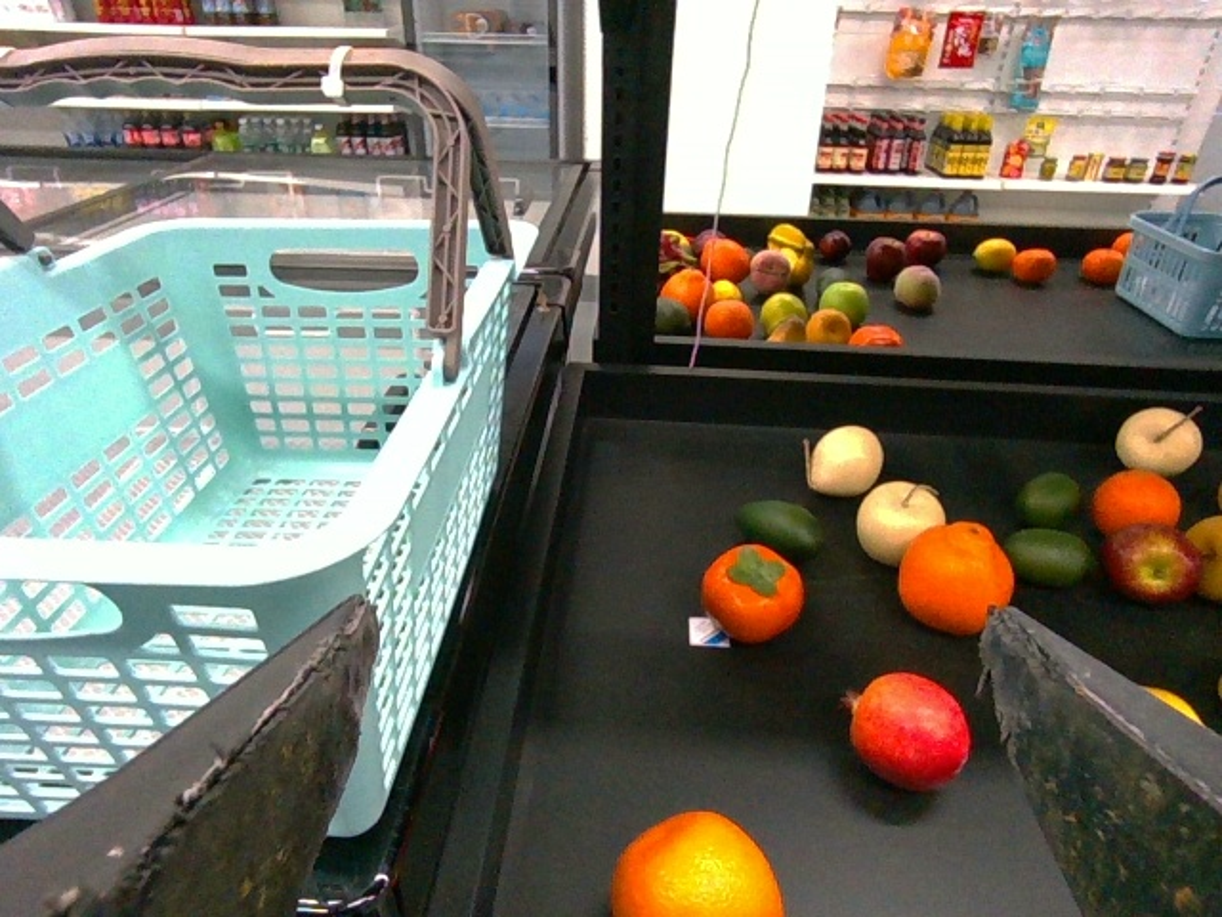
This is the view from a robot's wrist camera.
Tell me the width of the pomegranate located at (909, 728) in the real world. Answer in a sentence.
A grasp on the pomegranate located at (909, 728) requires a jaw opening of about 8.0 cm.
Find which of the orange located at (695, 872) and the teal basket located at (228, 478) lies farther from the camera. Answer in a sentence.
Looking at the orange located at (695, 872) and the teal basket located at (228, 478), the one further back is the teal basket.
